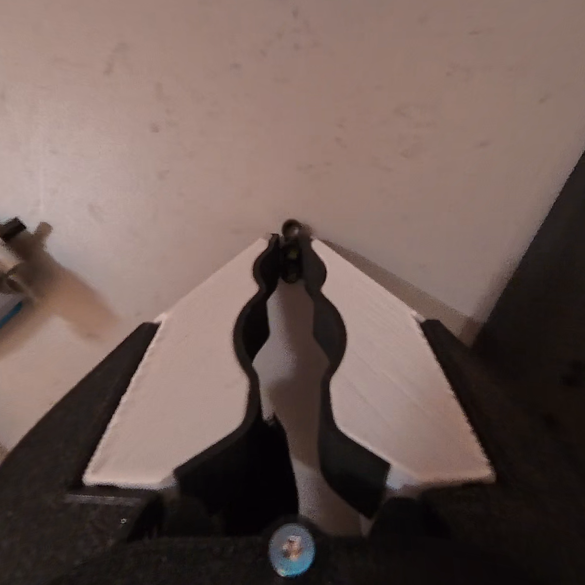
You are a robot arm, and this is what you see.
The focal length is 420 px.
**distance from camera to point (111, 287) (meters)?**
Estimated at 0.160 meters.

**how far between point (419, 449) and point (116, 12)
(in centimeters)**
Looks like 17.3 centimeters.

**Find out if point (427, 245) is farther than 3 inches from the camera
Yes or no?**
Yes

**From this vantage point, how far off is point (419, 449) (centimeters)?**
Its depth is about 6.9 centimeters.

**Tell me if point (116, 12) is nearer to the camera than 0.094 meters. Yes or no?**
No

